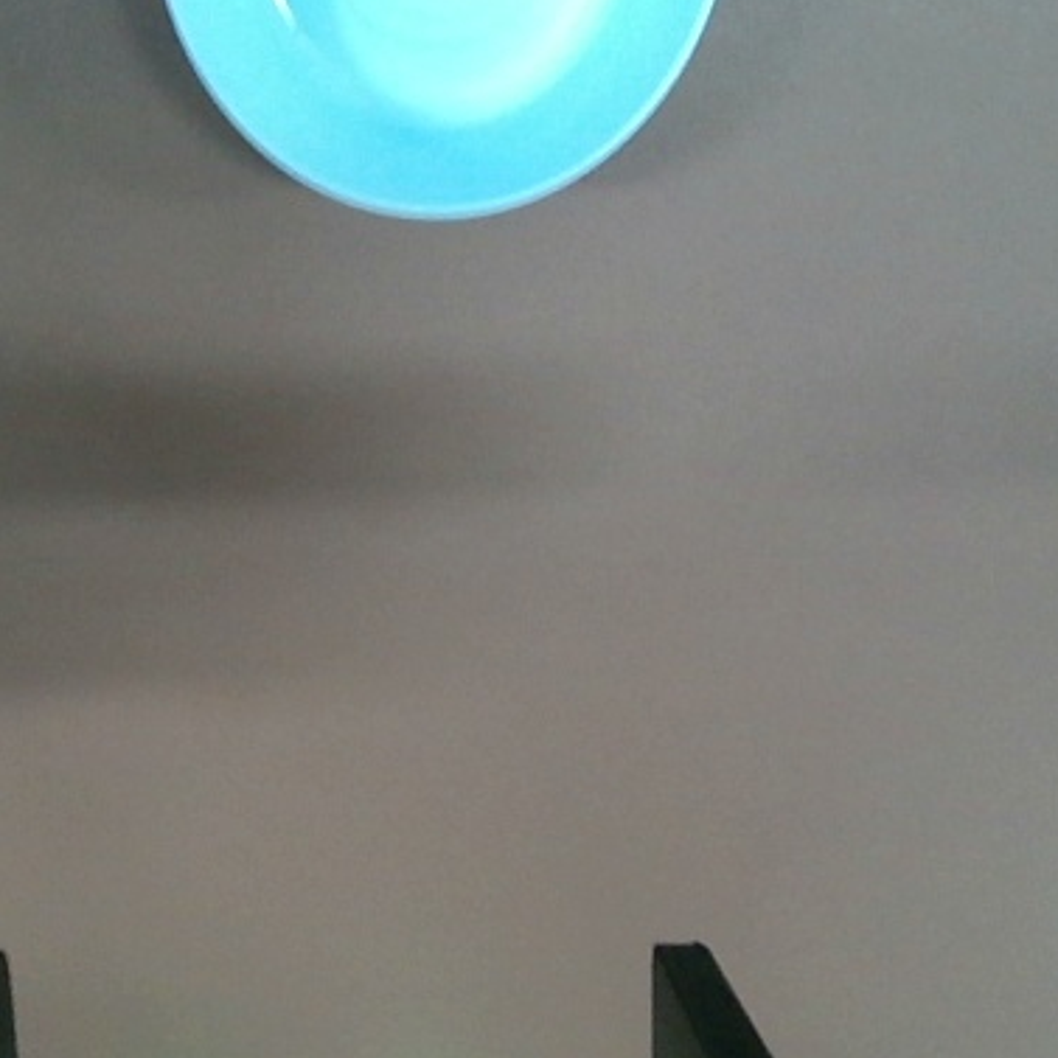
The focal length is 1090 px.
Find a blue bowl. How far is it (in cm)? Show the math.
Position in the image: (433, 54)
Opposite edges: (192, 56), (688, 56)
Size in the image = 688 - 192 = 496 px
True size ≈ 11.3 cm
Distance = focal length × true size / size in the image = 1090 × 11.3 / 496 = 24.8 cm
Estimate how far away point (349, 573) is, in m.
0.350
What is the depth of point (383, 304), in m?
0.305
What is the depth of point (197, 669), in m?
0.371
